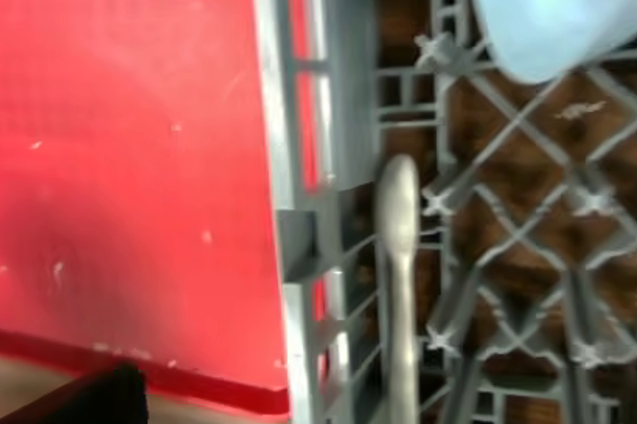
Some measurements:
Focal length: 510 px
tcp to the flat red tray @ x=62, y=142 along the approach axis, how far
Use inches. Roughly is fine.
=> About 10in
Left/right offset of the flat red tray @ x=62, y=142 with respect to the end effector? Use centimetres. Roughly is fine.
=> Left: 22cm
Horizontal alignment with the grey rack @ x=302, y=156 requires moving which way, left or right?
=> Left
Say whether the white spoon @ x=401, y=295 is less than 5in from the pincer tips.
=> No
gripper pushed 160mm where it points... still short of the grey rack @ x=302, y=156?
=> No
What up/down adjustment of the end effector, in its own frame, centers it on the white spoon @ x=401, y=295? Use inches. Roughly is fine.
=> Down: 3in
